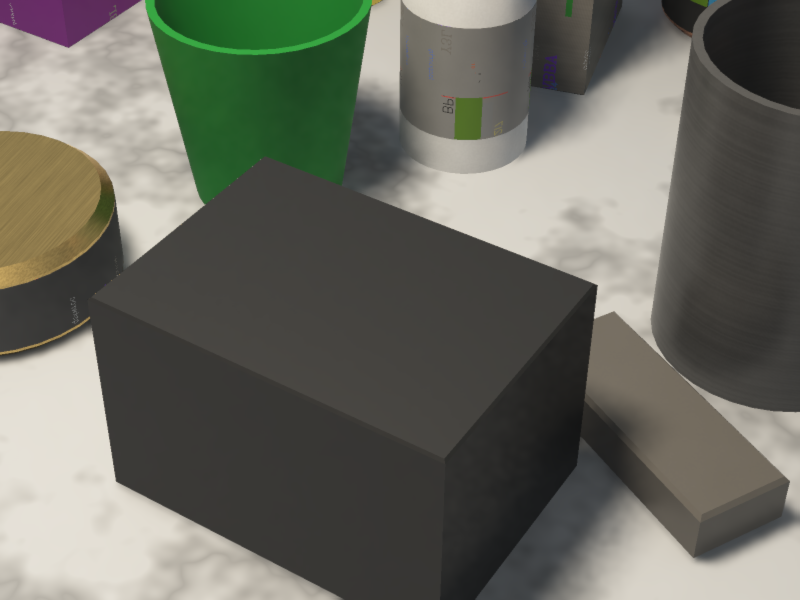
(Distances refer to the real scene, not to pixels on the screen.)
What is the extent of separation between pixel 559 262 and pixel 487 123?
6.2 centimetres

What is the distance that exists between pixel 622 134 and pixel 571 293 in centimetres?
19.8

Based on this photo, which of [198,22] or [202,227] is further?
[198,22]

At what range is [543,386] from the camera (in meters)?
0.410

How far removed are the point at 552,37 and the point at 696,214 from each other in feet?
0.552

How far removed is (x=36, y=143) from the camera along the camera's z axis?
530 mm

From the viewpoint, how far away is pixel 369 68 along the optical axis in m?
0.634

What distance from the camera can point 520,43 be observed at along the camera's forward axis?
21.73 inches

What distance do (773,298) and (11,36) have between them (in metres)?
0.351

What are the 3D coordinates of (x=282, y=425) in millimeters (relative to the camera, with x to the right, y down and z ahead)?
(-30, 32, 395)

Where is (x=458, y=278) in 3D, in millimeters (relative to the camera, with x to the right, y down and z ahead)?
(16, -6, 419)

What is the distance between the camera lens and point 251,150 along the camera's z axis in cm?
52.6

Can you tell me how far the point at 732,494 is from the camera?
0.433 metres

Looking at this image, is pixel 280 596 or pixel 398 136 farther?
pixel 398 136

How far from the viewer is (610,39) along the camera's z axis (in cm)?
65.3

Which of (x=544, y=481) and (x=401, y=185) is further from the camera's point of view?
(x=401, y=185)

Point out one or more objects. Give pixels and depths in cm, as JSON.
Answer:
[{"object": "cup", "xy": [261, 86], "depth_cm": 50.5}, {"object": "box", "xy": [344, 385], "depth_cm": 38.7}]

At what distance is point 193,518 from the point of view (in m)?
0.444
